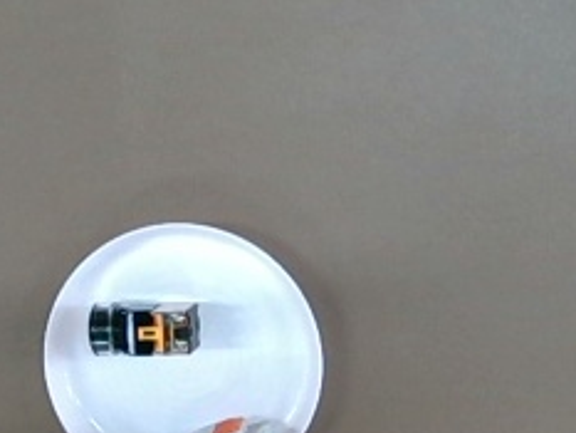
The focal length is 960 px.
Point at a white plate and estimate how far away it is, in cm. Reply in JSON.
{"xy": [122, 409], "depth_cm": 64.7}
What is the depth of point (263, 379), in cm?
63.8
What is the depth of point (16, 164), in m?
0.631
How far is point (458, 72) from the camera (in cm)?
59.9
